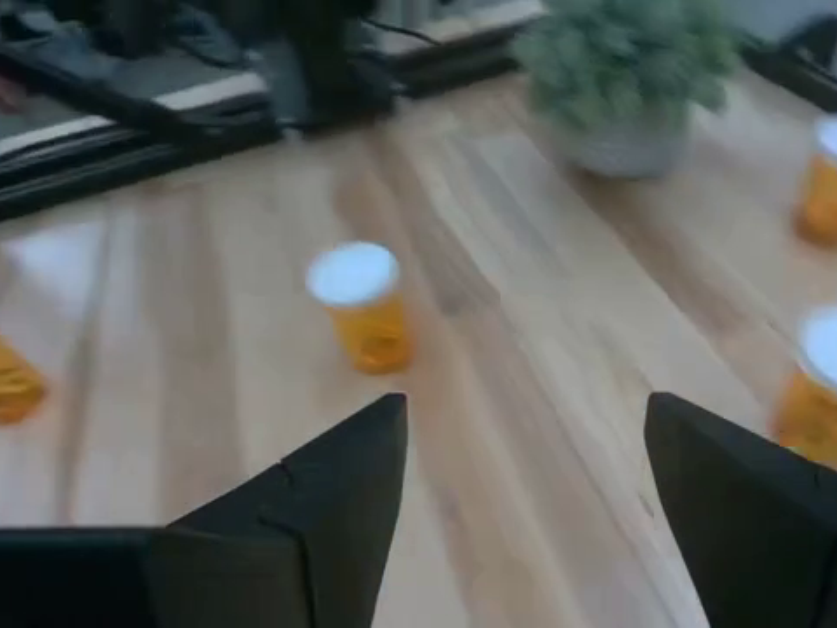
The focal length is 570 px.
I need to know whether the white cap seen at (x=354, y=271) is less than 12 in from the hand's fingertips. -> yes
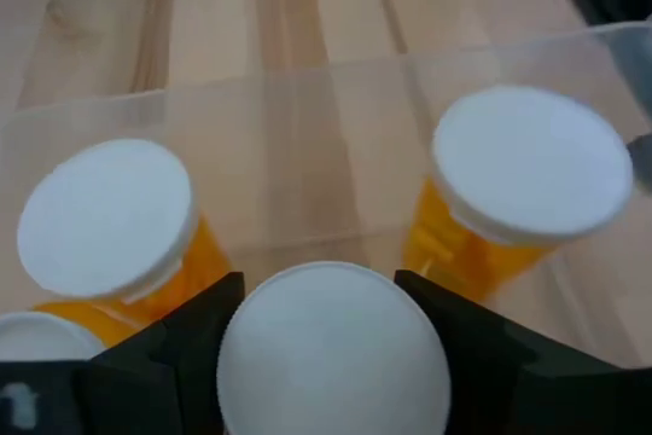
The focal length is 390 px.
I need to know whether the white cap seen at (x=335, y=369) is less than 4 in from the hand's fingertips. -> yes
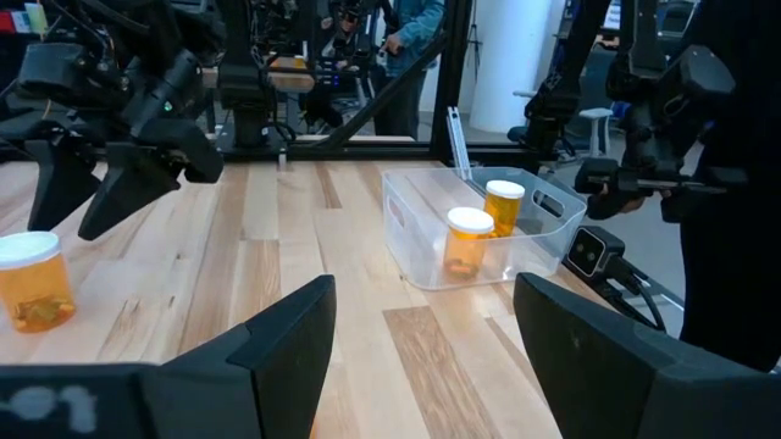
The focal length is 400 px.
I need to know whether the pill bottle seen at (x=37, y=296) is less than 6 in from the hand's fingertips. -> no
